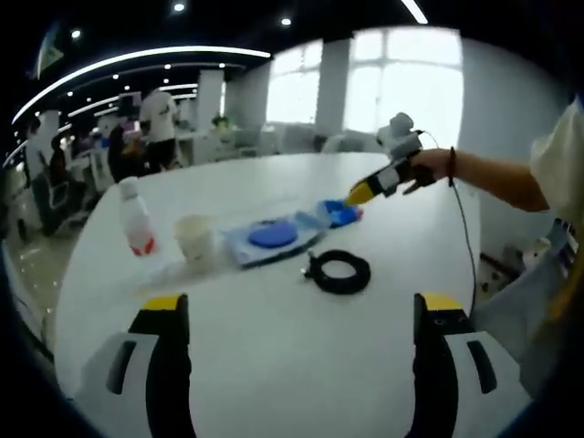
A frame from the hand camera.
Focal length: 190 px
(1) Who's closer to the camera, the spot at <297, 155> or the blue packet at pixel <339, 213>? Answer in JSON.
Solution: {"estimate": "blue packet at pixel <339, 213>"}
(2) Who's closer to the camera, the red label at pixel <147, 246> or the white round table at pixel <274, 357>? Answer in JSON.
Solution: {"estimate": "white round table"}
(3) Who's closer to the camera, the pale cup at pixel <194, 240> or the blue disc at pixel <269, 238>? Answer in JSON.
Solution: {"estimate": "pale cup"}
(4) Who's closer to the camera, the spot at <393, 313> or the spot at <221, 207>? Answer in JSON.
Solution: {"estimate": "spot at <393, 313>"}
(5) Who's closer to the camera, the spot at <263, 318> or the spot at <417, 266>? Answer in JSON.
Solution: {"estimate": "spot at <263, 318>"}
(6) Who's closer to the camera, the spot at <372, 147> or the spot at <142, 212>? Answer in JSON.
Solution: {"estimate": "spot at <142, 212>"}
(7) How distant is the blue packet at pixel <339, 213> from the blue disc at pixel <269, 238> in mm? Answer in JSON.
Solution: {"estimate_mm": 209}
